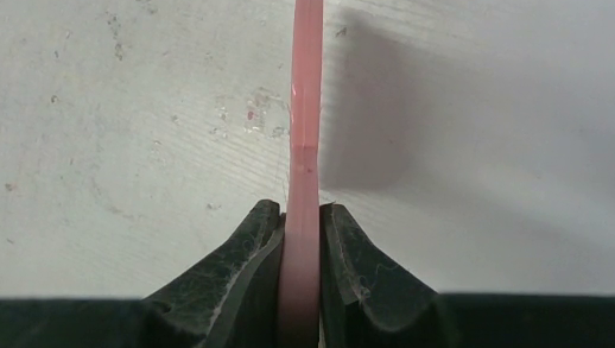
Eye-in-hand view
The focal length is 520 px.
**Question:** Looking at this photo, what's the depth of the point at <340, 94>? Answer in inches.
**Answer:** About 11.6 in.

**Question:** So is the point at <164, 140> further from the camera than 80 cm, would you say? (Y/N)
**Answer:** N.

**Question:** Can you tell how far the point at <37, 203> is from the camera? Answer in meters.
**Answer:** About 0.378 m.

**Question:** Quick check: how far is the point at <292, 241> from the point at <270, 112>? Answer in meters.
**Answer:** About 0.199 m.

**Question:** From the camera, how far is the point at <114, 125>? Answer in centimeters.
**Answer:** About 34.6 cm.

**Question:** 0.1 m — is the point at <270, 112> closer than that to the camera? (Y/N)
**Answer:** N.

